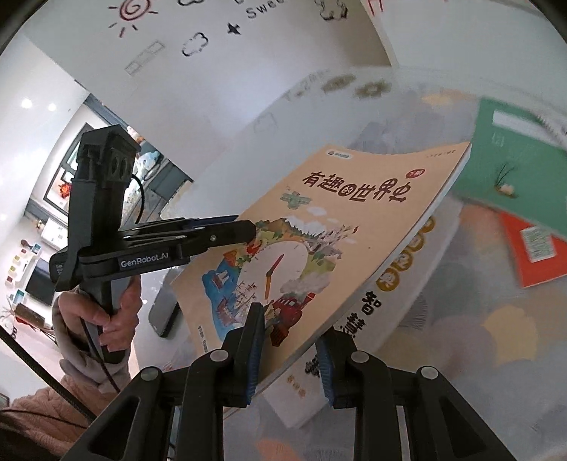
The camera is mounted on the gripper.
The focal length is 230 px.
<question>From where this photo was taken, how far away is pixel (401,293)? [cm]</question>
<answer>12.9 centimetres.</answer>
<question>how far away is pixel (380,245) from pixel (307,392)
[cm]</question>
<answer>10.9 centimetres.</answer>
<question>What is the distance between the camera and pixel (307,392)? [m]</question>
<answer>0.128 metres.</answer>
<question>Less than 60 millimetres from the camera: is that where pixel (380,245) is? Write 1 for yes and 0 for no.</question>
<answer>0</answer>
